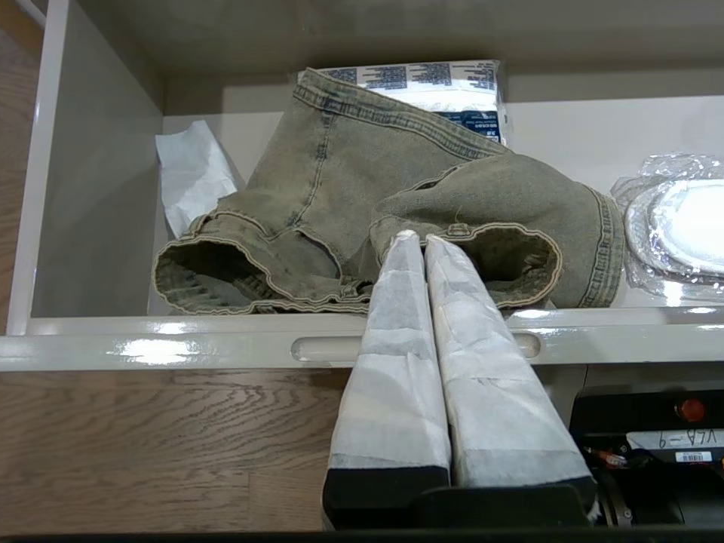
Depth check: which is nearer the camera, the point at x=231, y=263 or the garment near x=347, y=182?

the point at x=231, y=263

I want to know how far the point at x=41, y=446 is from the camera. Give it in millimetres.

around 872 millimetres

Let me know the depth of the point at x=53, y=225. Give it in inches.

around 14 inches

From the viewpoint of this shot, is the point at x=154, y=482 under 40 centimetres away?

no

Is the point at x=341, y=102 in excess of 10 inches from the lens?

yes

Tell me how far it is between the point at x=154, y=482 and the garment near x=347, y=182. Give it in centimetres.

around 68 centimetres

